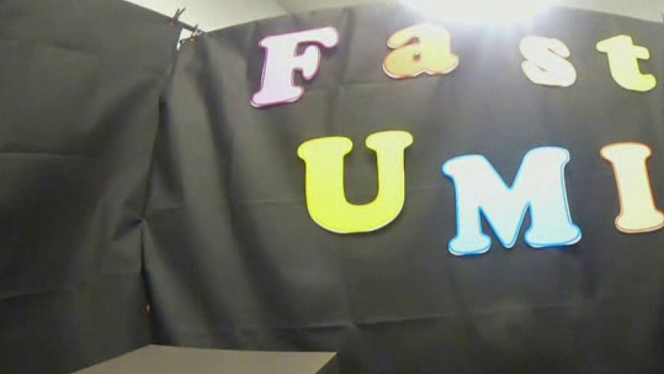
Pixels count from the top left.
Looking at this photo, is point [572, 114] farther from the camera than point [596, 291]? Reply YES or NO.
YES

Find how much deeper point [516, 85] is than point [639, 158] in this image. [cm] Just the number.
19

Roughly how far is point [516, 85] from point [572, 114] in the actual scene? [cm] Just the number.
19

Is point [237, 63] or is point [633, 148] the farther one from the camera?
point [237, 63]

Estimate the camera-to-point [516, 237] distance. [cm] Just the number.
95

